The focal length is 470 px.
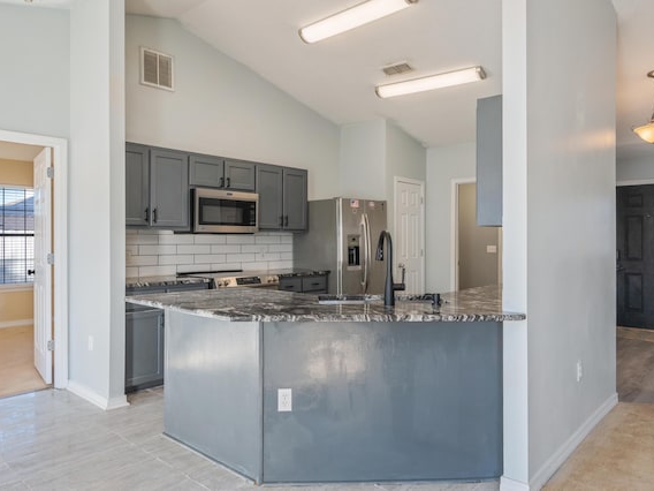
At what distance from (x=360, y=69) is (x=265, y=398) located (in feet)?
11.7

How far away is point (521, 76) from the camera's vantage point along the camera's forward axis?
2.27 metres

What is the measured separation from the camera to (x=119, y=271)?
11.7 ft

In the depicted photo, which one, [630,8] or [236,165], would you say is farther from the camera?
[236,165]

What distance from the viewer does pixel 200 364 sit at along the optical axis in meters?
2.69

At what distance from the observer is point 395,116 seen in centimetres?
575

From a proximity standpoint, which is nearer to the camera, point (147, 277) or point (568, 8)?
point (568, 8)

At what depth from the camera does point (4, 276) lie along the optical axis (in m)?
6.82

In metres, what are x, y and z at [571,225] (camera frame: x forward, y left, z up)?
(2.84, -1.48, 0.12)

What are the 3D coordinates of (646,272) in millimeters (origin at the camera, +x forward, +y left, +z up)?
(6598, -4490, -380)

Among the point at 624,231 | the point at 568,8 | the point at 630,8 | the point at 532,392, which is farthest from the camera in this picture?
the point at 624,231

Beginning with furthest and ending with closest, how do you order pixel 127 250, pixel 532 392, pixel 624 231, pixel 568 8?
pixel 624 231 > pixel 127 250 > pixel 568 8 > pixel 532 392

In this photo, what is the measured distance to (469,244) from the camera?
311 inches

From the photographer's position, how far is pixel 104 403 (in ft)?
11.6

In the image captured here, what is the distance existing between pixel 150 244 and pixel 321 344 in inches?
104

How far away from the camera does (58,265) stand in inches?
155

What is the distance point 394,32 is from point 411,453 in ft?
11.0

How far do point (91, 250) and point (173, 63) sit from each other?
2.01 meters

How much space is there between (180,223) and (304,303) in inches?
86.0

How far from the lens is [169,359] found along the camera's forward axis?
2.91 meters

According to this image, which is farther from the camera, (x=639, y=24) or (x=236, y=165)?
(x=236, y=165)

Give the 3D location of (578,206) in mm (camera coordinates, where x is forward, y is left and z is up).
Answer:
(2945, -1577, 242)

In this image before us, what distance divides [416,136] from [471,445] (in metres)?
4.62
